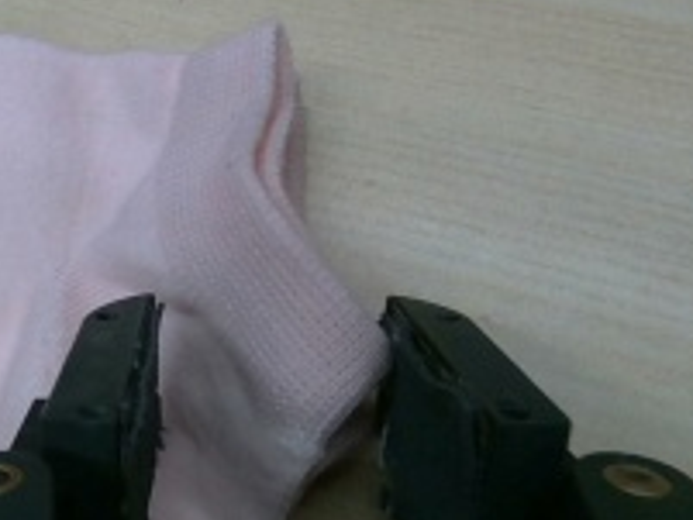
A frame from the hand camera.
proximity winner the surface at (x=477, y=346) vs the surface at (x=146, y=74) = the surface at (x=477, y=346)
the surface at (x=584, y=232) range from camera = 124 millimeters
the surface at (x=225, y=256) distance from the surface at (x=477, y=346) = 33 millimeters
